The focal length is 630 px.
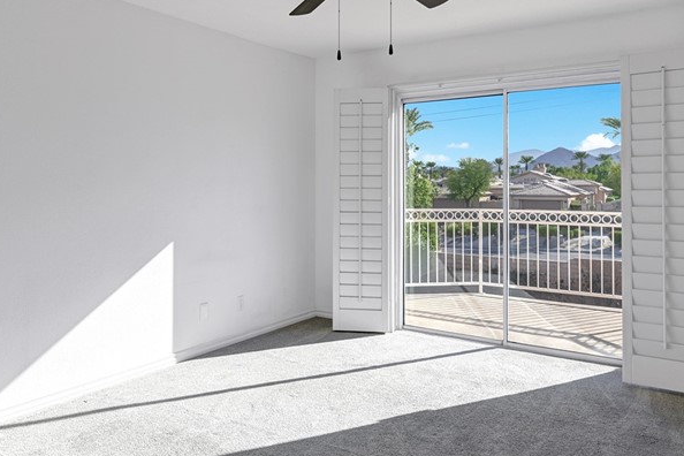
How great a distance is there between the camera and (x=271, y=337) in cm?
513

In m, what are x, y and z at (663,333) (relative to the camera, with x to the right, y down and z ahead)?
(1.92, 0.62, 4.09)

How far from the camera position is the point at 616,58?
4475mm

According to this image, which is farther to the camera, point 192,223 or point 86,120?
point 192,223

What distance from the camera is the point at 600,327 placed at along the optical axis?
208 inches

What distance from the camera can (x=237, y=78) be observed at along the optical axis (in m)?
4.90

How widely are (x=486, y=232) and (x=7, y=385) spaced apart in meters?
3.76

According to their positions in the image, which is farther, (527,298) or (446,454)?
(527,298)

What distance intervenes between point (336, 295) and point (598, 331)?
2.06m

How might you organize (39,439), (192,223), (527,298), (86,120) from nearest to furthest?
(39,439) → (86,120) → (192,223) → (527,298)

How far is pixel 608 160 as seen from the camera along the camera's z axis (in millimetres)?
4748

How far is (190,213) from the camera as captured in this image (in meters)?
4.51

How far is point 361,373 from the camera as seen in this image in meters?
4.28

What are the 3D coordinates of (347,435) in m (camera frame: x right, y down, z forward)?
(0.01, 1.04, 3.26)

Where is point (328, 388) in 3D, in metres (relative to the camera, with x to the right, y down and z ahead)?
(-0.10, 0.98, 3.96)

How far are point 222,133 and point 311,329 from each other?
1.84 meters

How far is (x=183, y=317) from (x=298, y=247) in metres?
1.50

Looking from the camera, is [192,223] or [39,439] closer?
[39,439]

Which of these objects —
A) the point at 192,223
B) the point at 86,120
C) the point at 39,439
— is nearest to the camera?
the point at 39,439

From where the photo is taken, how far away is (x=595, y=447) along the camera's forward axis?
3.24 metres

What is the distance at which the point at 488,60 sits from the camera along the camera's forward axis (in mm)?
4963

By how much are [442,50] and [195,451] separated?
11.9ft

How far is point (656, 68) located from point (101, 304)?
3705 mm
